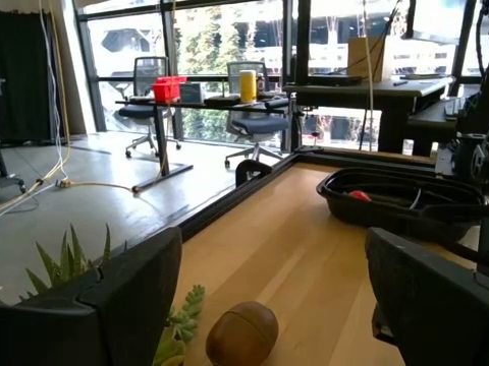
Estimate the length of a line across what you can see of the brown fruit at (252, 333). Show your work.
Physical span ≈ 5.9 cm
Endpoints: (208, 333), (278, 333)
Span in the image = 278 - 208 = 70 px
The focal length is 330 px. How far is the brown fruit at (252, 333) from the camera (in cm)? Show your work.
Distance = focal length · physical span / span in the image = 330 · 5.9 / 70 = 27.8 cm
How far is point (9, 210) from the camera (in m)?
2.36
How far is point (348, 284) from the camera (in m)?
0.38
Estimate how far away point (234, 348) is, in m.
0.25
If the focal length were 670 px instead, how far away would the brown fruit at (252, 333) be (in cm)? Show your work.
Distance = focal length · physical span / span in the image = 670 · 5.9 / 70 = 56.5 cm
